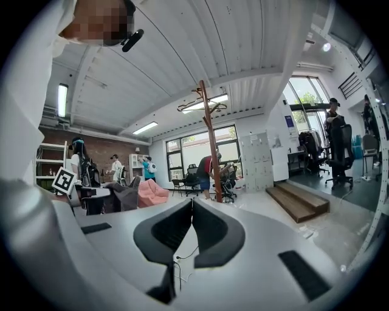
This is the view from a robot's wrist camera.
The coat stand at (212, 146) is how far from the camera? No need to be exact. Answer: 0.6 m
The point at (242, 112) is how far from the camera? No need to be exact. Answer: 3.2 m
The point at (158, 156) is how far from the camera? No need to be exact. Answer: 4.7 m
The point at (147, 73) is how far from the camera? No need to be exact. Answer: 1.3 m
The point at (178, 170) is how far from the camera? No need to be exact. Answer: 4.4 m
